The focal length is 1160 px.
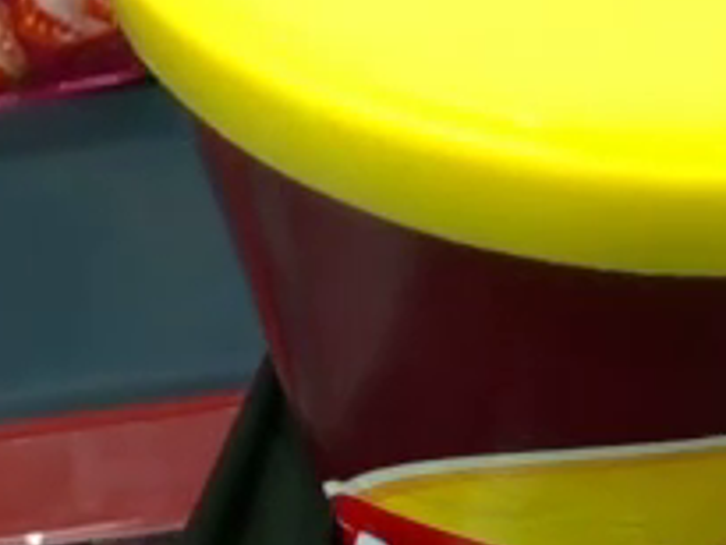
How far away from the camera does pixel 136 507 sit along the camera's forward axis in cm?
32.3

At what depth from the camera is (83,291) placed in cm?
36.5

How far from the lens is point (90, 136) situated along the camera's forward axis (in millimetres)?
446

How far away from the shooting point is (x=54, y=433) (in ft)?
1.032

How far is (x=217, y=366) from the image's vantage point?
324 mm

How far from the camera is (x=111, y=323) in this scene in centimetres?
34.9

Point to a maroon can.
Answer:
[589,454]
